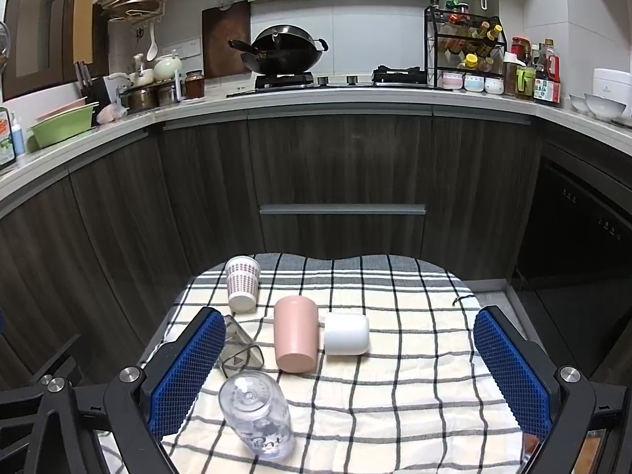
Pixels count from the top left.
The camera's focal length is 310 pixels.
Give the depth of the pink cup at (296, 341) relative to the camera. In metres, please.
0.403 metres.

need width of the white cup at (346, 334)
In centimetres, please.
6.6 centimetres.

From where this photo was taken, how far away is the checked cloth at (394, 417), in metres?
0.343 metres.

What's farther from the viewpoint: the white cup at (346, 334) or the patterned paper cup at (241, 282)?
The patterned paper cup.

